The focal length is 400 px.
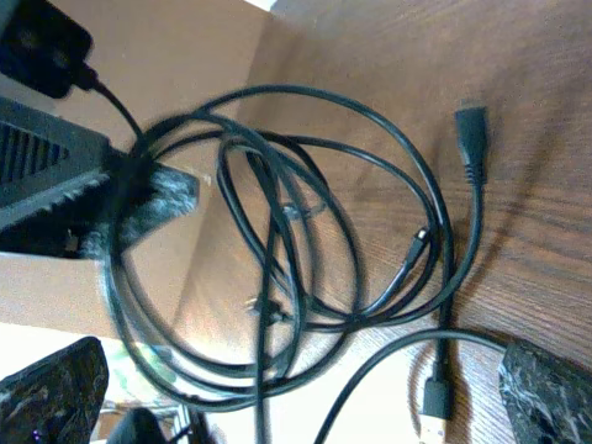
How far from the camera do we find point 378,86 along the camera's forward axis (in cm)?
36.4

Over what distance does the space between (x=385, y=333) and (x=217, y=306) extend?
0.431 m

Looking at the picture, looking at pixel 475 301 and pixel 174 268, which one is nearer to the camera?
pixel 475 301

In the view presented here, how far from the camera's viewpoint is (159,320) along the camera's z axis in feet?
3.087

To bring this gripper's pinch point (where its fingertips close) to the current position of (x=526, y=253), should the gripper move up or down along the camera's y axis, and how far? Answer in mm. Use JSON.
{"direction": "up", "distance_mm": 19}

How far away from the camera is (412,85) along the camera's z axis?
31.3 centimetres

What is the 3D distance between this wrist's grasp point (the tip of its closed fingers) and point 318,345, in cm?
25.1

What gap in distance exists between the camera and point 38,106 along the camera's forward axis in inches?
8.62

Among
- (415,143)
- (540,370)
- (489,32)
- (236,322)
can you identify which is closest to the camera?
(540,370)

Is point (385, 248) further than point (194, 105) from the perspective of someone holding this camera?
No

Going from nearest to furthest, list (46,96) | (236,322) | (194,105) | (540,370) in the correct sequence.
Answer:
1. (540,370)
2. (46,96)
3. (236,322)
4. (194,105)

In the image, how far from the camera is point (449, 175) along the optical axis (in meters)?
0.249

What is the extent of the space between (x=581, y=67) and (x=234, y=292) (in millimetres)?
486

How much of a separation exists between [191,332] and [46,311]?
338 millimetres

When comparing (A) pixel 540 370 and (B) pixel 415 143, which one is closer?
(A) pixel 540 370

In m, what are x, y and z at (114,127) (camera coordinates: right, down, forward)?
(-0.378, -0.197, 0.837)

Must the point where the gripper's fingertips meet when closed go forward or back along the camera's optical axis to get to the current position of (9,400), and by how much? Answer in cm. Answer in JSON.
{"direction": "back", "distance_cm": 2.9}

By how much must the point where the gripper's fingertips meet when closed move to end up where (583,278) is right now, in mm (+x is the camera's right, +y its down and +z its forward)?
(118, -11, 67)

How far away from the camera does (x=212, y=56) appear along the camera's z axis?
2.947 ft

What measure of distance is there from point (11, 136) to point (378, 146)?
0.840 feet

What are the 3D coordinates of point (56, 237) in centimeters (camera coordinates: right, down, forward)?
(-12.4, 0.8, 20.9)

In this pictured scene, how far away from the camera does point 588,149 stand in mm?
174

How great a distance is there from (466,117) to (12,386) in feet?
0.775

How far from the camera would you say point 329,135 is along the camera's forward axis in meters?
0.430

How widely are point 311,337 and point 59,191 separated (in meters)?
0.248

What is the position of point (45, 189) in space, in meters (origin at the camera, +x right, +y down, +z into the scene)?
(-0.095, -0.012, 0.152)

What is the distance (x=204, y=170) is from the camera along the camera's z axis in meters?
0.925
